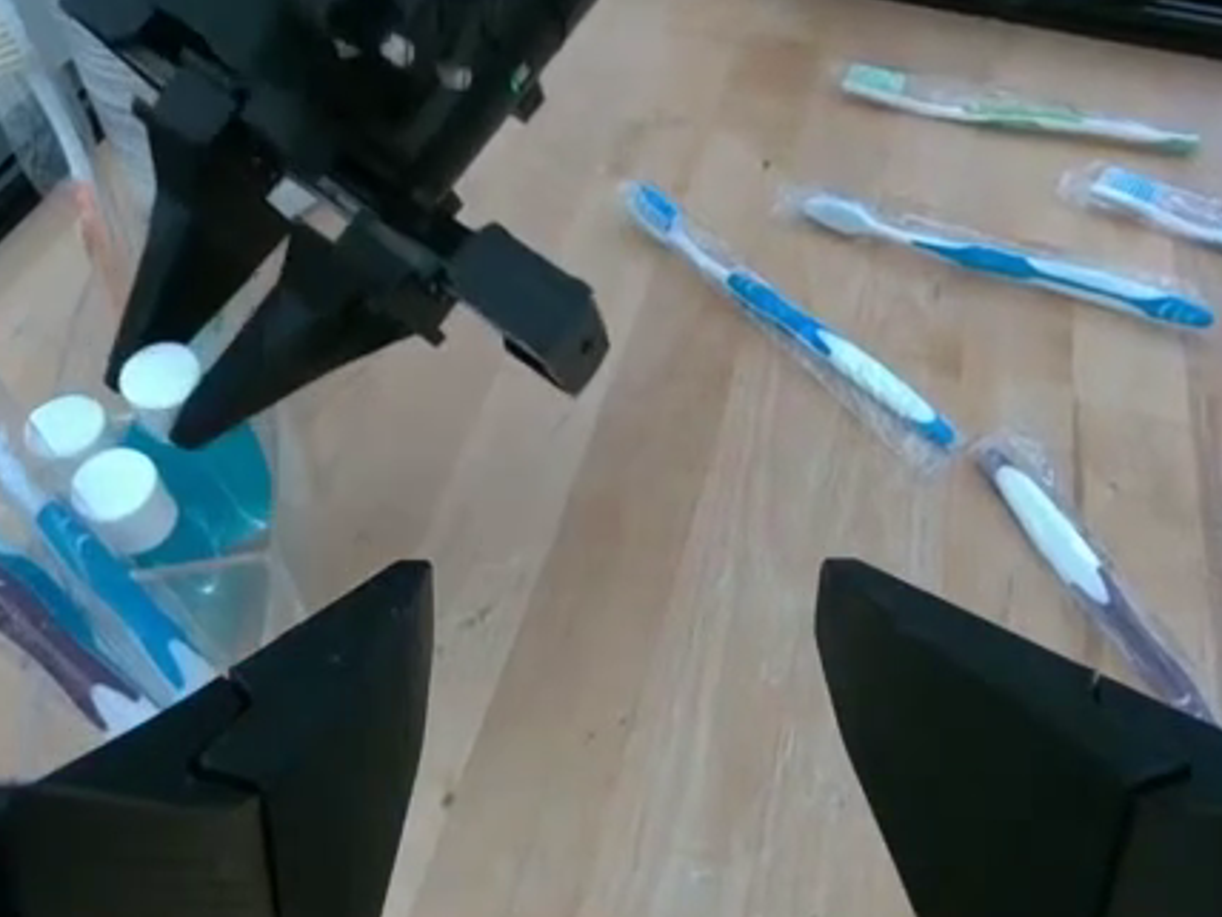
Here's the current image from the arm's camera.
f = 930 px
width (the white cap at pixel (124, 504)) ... 20 millimeters
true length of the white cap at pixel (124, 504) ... 29 millimeters
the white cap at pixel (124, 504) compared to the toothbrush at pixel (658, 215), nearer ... The white cap
